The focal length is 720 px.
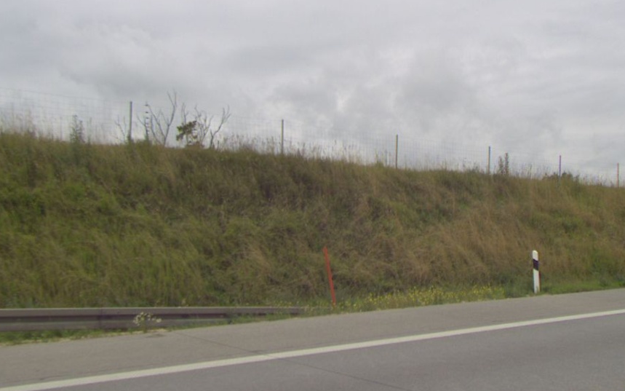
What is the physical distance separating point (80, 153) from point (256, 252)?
192 inches

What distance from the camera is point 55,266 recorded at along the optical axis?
1459 centimetres

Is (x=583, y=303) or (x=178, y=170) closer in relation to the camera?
(x=583, y=303)

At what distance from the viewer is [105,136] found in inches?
762

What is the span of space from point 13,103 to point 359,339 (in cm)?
1234

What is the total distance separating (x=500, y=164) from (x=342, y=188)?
32.1ft

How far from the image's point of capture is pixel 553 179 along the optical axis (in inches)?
1240

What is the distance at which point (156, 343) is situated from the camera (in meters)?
9.79

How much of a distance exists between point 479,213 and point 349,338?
15.3 meters

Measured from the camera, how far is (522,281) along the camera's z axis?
1814 centimetres

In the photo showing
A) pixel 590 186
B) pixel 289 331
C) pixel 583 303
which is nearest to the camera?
pixel 289 331

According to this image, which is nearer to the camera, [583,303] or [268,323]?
[268,323]

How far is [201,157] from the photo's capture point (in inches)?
808

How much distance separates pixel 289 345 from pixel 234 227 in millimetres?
8787

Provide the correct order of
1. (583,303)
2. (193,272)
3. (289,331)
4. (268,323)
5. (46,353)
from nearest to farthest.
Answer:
(46,353)
(289,331)
(268,323)
(583,303)
(193,272)

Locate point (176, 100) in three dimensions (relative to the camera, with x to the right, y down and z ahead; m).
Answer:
(-6.39, -4.31, 34.64)

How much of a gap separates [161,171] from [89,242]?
394 cm

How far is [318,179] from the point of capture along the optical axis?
2209cm

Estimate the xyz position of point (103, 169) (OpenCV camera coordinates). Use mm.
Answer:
(-5173, -616, 18228)

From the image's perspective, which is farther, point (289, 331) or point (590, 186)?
point (590, 186)

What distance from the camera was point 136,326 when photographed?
36.4ft

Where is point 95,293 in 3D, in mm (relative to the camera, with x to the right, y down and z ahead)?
(-4316, 1895, 14526)

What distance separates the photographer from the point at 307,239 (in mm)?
18966
